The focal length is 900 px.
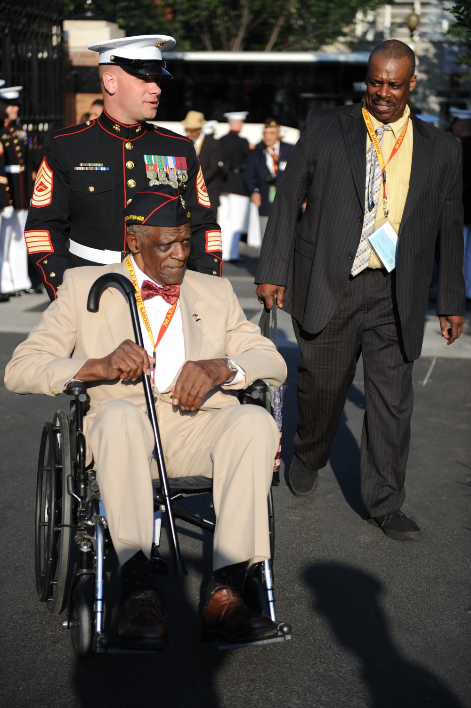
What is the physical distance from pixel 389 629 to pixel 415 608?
8.8 inches

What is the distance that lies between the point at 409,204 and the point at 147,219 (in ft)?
4.22

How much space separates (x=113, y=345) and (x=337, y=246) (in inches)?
48.4

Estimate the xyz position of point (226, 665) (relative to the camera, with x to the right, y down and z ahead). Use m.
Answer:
(-0.03, 1.06, 3.08)

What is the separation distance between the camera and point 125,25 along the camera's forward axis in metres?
26.0

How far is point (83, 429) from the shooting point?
3.43 metres

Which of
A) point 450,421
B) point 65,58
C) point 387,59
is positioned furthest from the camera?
point 65,58

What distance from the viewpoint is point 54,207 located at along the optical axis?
3986 mm

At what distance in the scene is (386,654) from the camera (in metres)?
3.21

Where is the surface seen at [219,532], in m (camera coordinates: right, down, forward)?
(-0.06, 0.61, 3.09)

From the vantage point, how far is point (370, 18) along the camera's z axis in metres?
33.2

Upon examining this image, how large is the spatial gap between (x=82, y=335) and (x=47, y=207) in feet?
2.62

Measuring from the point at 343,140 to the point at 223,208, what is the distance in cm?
1008

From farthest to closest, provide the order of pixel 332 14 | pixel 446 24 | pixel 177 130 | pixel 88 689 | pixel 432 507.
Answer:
pixel 446 24 > pixel 332 14 > pixel 177 130 > pixel 432 507 > pixel 88 689

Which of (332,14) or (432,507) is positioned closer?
(432,507)

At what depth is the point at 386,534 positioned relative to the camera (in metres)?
4.29

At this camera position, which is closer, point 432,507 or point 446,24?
point 432,507

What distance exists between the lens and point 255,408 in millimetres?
3293

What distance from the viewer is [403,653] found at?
322 centimetres

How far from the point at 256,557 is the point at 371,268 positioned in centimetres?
166

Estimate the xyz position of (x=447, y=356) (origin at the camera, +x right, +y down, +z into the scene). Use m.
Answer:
(1.88, 0.03, 8.02)

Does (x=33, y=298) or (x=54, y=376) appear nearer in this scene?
(x=54, y=376)

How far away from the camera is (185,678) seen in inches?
118
